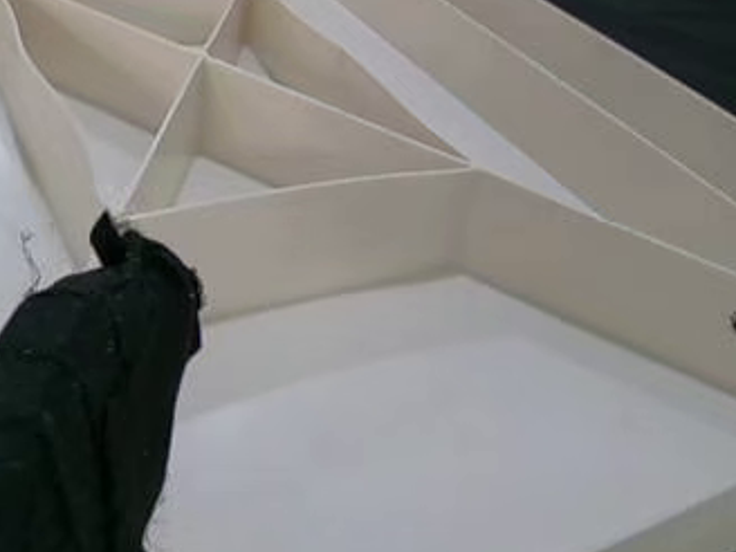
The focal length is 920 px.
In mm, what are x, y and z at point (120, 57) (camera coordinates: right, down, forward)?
(-76, -67, 284)

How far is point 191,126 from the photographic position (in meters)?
0.27

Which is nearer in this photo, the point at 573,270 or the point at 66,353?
the point at 66,353

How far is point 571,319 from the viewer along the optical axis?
24.8 centimetres

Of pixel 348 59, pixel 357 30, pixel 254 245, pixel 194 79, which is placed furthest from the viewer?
pixel 357 30

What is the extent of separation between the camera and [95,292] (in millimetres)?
85

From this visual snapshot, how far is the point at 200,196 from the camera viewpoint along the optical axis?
0.26m

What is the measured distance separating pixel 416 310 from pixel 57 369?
168 mm

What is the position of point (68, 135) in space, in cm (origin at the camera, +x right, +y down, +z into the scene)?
(-7.3, -3.5, 23.0)

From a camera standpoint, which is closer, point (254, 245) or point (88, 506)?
point (88, 506)

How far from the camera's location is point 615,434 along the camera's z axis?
21.2 cm

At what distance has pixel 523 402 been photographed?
0.724ft

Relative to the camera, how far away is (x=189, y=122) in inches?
10.39

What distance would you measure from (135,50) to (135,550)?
22.4cm

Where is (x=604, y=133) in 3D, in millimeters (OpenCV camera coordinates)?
(77, -46, 294)

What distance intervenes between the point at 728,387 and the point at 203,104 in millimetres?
164

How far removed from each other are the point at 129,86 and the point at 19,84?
3.7cm

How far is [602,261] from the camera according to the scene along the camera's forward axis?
9.59 inches

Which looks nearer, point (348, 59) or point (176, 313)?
point (176, 313)

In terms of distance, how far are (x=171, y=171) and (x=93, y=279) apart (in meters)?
0.17

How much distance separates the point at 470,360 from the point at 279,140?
8.9 centimetres

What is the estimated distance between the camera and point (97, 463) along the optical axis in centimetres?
7.6

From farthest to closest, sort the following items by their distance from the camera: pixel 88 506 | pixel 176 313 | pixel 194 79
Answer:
pixel 194 79, pixel 176 313, pixel 88 506
